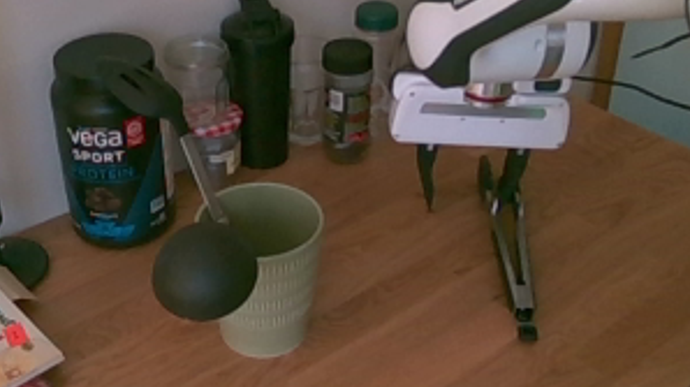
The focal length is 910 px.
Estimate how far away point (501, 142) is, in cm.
103.2
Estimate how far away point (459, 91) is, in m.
1.002
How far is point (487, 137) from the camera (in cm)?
103.0
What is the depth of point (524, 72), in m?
0.857
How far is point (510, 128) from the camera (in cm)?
102.3
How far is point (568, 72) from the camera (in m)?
0.869
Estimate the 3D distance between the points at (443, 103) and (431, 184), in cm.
11.1
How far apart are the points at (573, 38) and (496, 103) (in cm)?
16.1
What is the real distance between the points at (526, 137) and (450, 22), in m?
0.274
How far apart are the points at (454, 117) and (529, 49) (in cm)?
19.0
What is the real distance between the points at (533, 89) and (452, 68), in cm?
19.0
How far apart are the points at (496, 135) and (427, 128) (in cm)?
7.9
